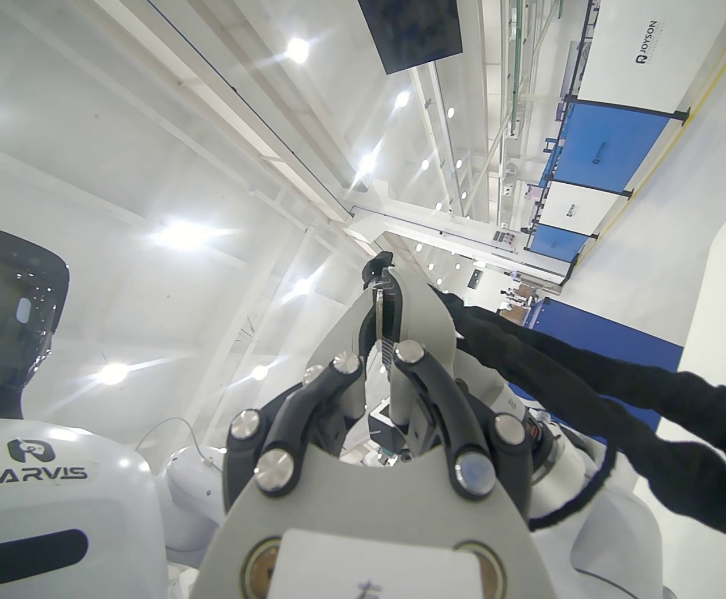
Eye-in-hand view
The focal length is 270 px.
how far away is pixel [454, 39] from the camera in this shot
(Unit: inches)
Around 92.5in.
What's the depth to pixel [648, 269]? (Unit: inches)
Around 88.8in.
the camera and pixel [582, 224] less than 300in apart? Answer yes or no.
Yes.
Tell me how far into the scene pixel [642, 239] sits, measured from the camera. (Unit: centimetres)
Around 259.8cm.
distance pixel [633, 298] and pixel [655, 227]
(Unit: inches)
Around 28.8in.
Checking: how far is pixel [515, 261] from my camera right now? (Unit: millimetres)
Around 5143mm.
